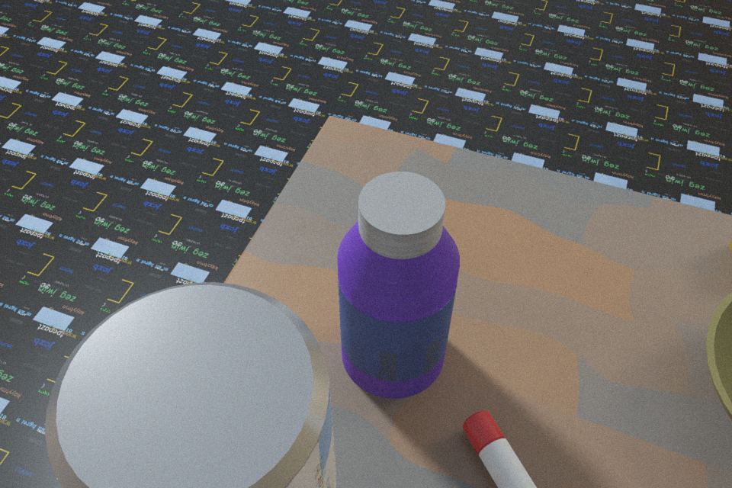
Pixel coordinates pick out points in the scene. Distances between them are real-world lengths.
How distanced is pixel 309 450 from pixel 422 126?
1.356 meters

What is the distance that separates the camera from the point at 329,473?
0.208 metres

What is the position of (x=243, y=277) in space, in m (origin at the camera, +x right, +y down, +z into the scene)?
(-0.060, 0.016, 0.347)

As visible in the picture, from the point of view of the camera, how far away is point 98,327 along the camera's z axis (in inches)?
7.76

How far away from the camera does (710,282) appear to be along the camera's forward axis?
1.133 feet

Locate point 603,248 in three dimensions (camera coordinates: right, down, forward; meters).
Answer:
(0.120, 0.002, 0.359)

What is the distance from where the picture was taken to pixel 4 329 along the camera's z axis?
3.825 ft

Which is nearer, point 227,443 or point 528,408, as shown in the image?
point 227,443

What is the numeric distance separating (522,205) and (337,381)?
0.143 metres

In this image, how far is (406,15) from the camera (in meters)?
1.766

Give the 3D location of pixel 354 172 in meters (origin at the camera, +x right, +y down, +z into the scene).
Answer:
(-0.007, -0.040, 0.394)

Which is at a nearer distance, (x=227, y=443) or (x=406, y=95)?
(x=227, y=443)

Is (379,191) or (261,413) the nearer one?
(261,413)

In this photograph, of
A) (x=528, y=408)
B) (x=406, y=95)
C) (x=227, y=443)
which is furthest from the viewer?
(x=406, y=95)

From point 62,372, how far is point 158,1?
1.797m

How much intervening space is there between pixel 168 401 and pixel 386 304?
9.3 centimetres

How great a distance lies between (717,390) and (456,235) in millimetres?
140

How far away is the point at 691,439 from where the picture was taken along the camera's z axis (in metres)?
0.293

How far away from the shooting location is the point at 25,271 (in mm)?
1244

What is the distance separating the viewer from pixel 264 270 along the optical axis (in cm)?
35.0

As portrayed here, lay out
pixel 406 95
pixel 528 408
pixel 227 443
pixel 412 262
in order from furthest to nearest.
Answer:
pixel 406 95, pixel 528 408, pixel 412 262, pixel 227 443

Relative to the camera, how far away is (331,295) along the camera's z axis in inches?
13.38

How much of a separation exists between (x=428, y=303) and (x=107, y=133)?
1369 millimetres
